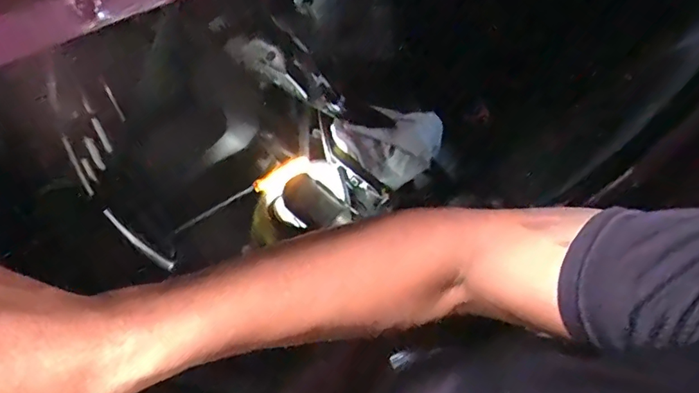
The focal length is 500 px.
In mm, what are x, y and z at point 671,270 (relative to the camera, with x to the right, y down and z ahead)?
(157, 36, 243)

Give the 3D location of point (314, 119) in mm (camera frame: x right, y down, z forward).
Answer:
(-66, -146, 944)

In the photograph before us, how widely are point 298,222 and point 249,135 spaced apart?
21.7cm

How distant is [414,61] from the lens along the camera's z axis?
2.485 ft

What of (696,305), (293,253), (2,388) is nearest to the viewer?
(2,388)

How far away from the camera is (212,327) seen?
262 mm

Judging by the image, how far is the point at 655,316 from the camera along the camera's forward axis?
0.244 m

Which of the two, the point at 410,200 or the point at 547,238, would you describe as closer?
the point at 547,238

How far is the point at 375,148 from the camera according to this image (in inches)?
31.59

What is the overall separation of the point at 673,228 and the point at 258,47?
753 mm

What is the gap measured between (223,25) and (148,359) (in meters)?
0.764

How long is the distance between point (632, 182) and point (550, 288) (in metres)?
0.392

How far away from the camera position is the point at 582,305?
0.260 metres

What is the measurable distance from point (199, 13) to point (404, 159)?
45.8 centimetres

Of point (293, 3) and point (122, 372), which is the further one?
point (293, 3)

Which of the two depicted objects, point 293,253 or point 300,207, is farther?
point 300,207

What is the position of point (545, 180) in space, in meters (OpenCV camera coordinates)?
(0.272, -0.022, 0.695)

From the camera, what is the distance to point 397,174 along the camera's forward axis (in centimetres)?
79.7

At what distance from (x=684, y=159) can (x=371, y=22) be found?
47.4cm

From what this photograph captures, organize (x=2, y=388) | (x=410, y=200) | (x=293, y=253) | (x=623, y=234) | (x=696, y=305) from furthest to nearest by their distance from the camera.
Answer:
(x=410, y=200) → (x=293, y=253) → (x=623, y=234) → (x=696, y=305) → (x=2, y=388)

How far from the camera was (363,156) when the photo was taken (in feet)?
2.663

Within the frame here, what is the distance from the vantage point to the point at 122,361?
0.772 ft

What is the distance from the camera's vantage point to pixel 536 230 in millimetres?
306
